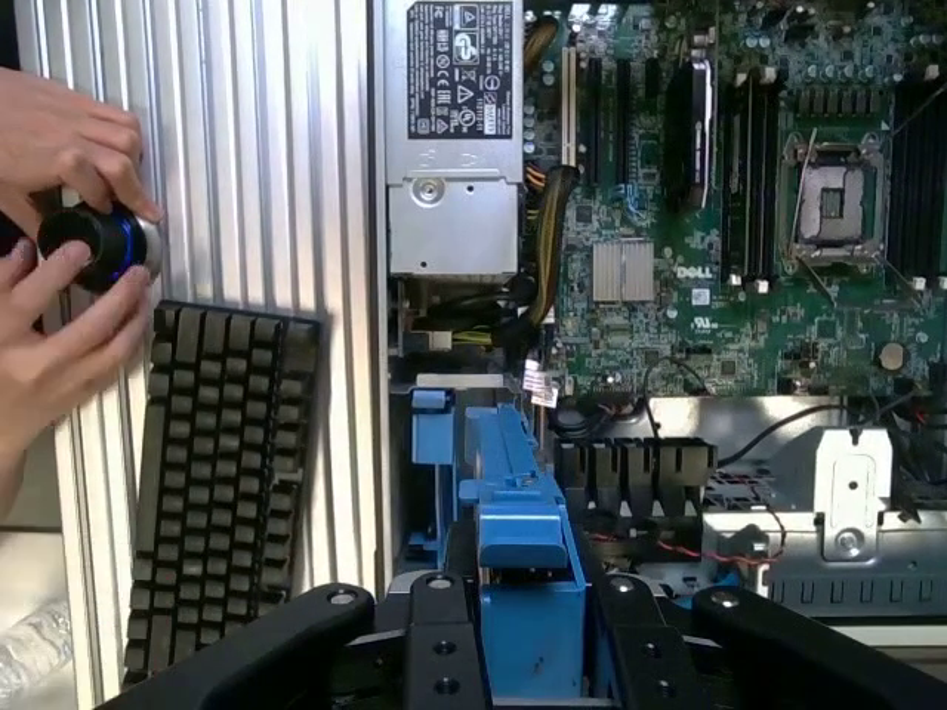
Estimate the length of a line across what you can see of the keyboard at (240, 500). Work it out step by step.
Physical size ≈ 12.0 cm
Edges: (140, 492), (297, 506)
Size in pixels = √((297 − 140)² + (506 − 492)²) = 158 px
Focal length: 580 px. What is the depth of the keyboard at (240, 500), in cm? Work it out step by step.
Distance from the camera = focal length × physical size ÷ size in pixels = 580 × 12.0 ÷ 158 = 44.1 cm
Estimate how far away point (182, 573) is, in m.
0.442
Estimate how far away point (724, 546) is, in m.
0.357
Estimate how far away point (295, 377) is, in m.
0.428
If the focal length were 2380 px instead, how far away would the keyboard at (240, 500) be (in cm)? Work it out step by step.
Distance from the camera = focal length × physical size ÷ size in pixels = 2380 × 12.0 ÷ 158 = 180.8 cm
